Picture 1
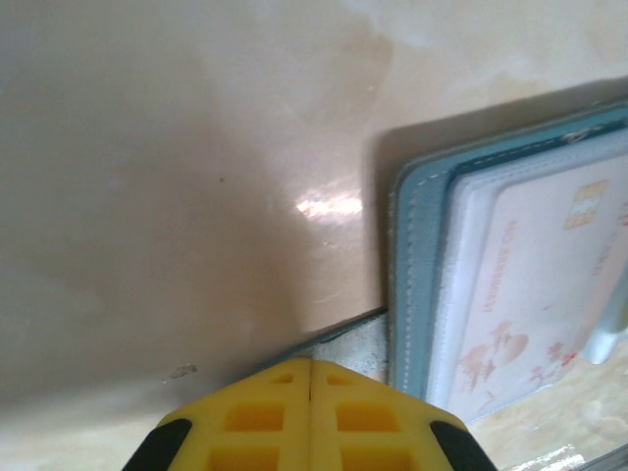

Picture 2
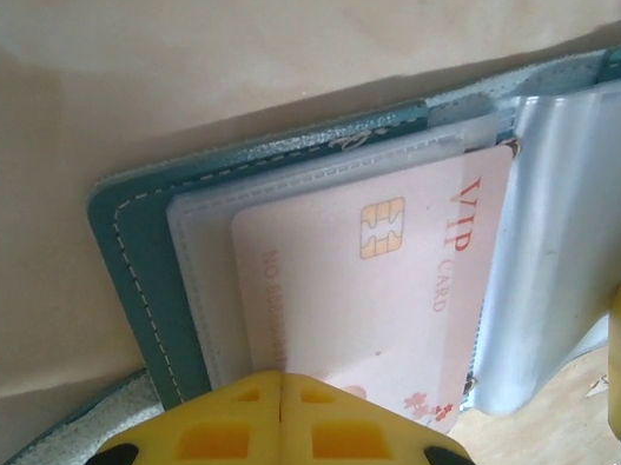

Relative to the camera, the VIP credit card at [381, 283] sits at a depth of 8.9 cm.
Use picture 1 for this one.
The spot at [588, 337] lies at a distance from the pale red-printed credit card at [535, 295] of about 4.7 cm.
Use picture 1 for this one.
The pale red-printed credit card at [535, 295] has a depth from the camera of 9.9 cm.
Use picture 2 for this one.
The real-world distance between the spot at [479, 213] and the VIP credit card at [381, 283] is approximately 2.4 cm.
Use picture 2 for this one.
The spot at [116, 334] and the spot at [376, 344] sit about 5.1 cm from each other.
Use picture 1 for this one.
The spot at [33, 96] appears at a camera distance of 4.9 cm.
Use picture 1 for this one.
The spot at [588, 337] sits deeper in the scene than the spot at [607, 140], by 4.5 cm.
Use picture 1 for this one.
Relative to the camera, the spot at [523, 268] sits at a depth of 9.2 cm.
